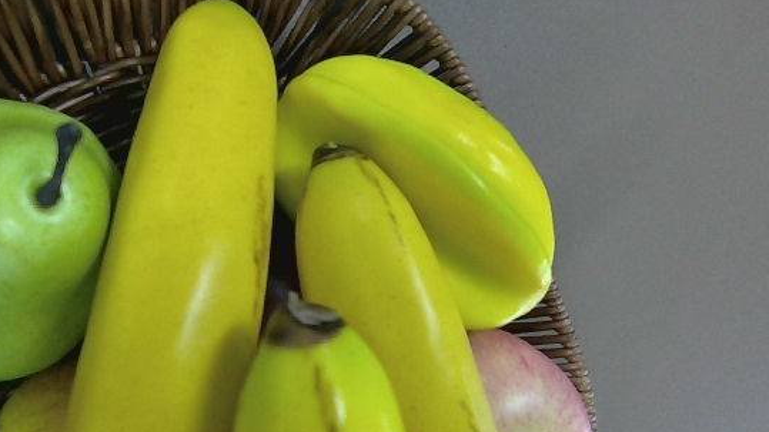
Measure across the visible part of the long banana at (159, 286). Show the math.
Actual span ≈ 3.8 cm
Endpoints: (100, 273), (261, 310)
Span in the image = √((261 − 100)² + (310 − 273)²) = 165 px
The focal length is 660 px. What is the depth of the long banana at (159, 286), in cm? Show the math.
Distance = focal length × actual span ÷ span in the image = 660 × 3.8 ÷ 165 = 15.2 cm
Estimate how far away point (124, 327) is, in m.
0.143
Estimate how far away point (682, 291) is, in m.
0.322
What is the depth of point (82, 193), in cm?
15.3
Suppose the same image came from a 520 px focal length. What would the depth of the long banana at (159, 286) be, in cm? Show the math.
Distance = focal length × actual span ÷ span in the image = 520 × 3.8 ÷ 165 = 12.0 cm
